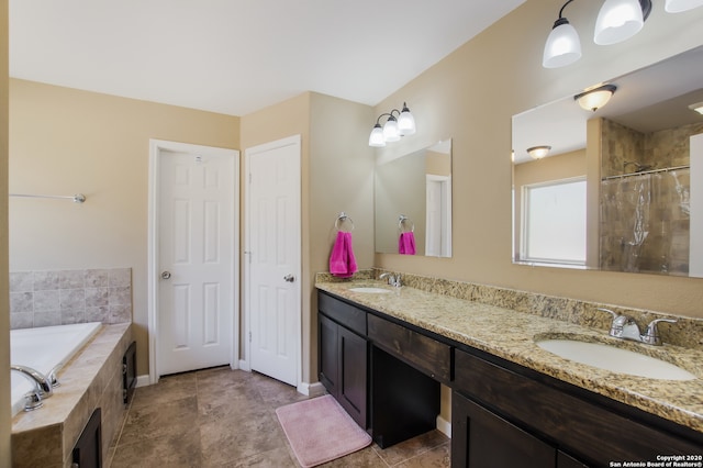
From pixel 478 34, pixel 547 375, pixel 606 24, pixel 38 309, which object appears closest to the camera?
pixel 547 375

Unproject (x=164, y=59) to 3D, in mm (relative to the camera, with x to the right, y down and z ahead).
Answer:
(-1253, -1165, 2021)

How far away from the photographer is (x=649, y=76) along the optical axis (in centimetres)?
112

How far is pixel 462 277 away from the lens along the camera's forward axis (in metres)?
1.86

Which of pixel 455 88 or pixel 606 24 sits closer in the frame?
pixel 606 24

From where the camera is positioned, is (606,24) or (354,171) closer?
(606,24)

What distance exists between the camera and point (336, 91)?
8.07 feet

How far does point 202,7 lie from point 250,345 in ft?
8.43

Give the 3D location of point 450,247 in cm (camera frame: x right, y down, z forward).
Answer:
(64, 9, 193)

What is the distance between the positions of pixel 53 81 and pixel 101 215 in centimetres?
104

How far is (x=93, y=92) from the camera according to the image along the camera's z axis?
2.44m

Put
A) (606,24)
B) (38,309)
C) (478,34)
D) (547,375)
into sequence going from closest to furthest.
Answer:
(547,375)
(606,24)
(478,34)
(38,309)

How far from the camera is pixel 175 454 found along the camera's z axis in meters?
1.75

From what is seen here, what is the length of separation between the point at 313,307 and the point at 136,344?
5.05 feet

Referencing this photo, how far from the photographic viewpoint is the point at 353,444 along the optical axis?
1817 millimetres

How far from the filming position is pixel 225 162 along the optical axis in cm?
295

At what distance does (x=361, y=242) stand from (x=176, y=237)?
169 cm

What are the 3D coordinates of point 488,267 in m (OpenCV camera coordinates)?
(0.77, 0.19, 1.70)

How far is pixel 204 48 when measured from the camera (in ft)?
6.23

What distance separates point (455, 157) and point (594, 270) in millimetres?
979

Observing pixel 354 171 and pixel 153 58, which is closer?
pixel 153 58

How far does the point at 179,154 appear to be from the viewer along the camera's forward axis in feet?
9.12

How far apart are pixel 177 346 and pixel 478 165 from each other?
9.52 ft
